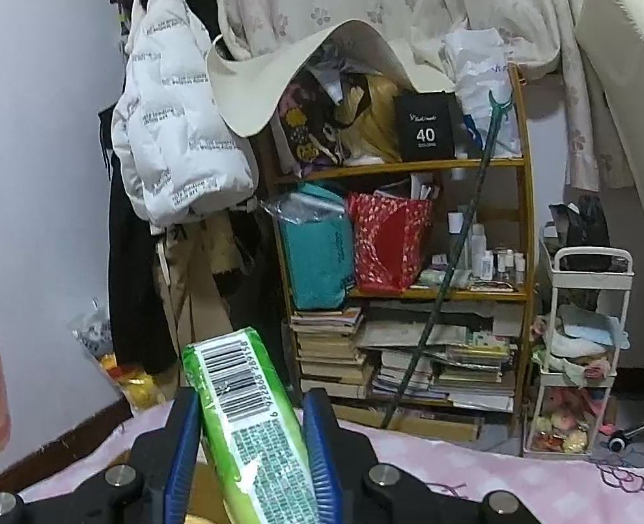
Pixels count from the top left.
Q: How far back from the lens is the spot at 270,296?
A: 1246 mm.
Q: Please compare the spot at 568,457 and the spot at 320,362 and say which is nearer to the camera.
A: The spot at 568,457.
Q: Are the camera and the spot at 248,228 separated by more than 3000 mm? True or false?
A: False.
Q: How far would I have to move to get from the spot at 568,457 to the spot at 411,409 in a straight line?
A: 493 mm.
